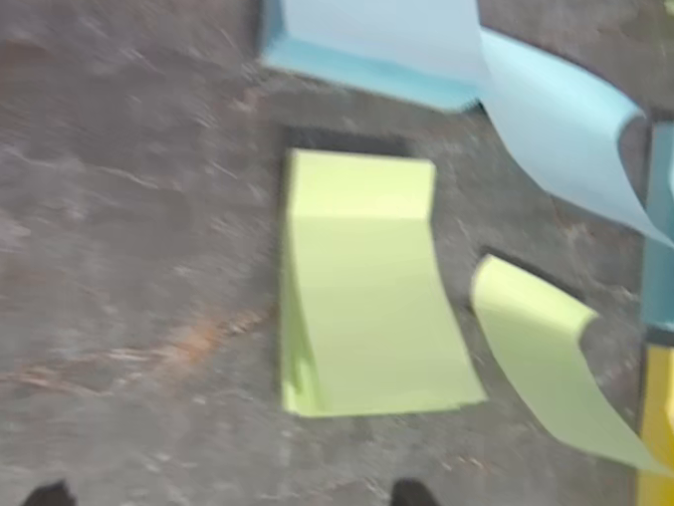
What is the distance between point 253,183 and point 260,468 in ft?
0.27

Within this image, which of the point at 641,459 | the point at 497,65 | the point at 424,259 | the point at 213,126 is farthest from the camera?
the point at 641,459

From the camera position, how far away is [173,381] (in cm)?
20.4

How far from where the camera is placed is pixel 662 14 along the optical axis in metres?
0.31

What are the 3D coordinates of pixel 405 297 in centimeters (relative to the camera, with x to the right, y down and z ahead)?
(1.9, 1.1, 22.0)

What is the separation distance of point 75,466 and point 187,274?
0.06 meters

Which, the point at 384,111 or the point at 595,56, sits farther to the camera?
the point at 595,56

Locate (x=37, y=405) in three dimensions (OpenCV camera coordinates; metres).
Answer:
(-0.084, 0.040, 0.184)

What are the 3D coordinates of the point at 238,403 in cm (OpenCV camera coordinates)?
(-3.2, 4.3, 21.4)

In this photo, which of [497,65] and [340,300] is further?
[497,65]

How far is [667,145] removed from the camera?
29.5 centimetres

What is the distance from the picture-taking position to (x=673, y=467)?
28.3 centimetres

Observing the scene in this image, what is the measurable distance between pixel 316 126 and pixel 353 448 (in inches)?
3.91

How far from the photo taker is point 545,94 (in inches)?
10.63

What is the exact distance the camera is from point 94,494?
19.3 cm

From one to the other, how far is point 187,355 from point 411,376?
2.59 inches

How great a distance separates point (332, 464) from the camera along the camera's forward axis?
231mm

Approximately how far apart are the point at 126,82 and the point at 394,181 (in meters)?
0.09

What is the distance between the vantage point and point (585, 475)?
0.929ft

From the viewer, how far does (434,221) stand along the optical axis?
0.25 metres

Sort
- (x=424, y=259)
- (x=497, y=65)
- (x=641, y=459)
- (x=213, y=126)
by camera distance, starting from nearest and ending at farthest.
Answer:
(x=213, y=126), (x=424, y=259), (x=497, y=65), (x=641, y=459)

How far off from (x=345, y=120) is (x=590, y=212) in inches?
4.37

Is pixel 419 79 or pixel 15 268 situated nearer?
pixel 15 268
